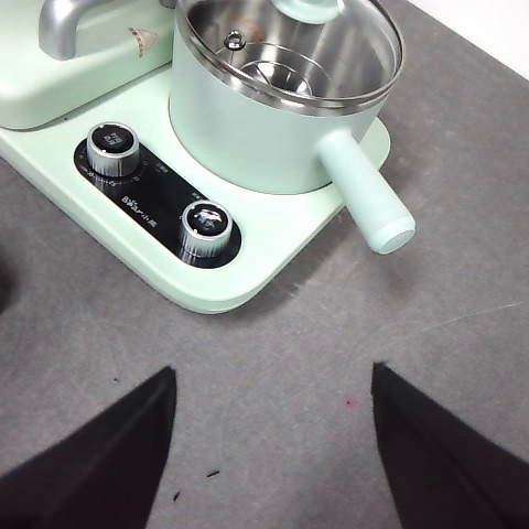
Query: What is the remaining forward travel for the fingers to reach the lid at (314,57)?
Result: 0.302 m
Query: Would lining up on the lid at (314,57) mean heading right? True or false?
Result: true
